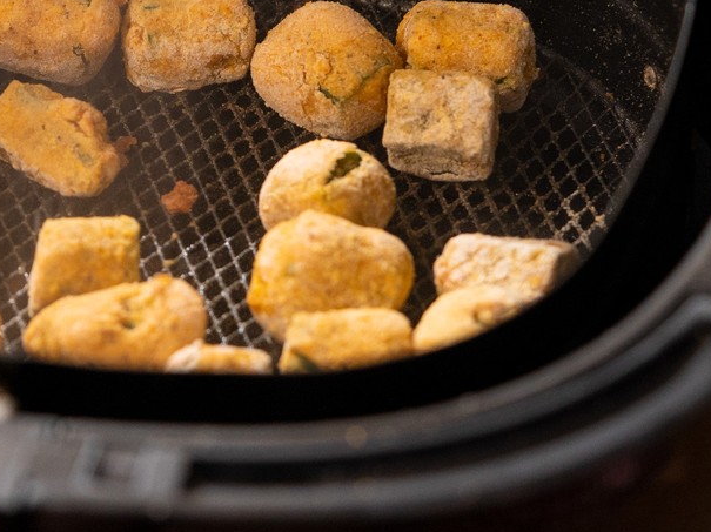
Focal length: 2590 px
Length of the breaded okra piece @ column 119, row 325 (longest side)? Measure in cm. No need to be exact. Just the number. 3
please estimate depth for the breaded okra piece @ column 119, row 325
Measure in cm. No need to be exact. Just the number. 41
